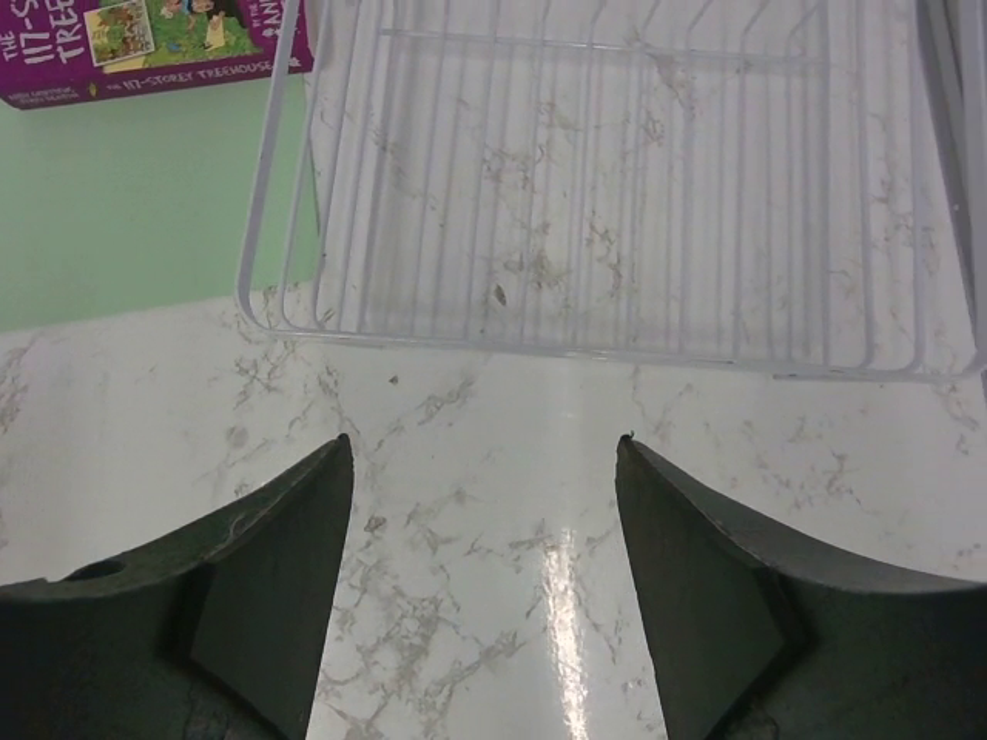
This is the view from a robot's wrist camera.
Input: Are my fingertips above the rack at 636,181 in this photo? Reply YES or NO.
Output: NO.
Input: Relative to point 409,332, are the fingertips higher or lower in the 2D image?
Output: In the 2D image, the fingertips appear lower than point 409,332.
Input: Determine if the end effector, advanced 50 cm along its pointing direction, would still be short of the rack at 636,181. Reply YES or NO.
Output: NO
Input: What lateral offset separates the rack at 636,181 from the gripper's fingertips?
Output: It comes to 9.4 cm right.
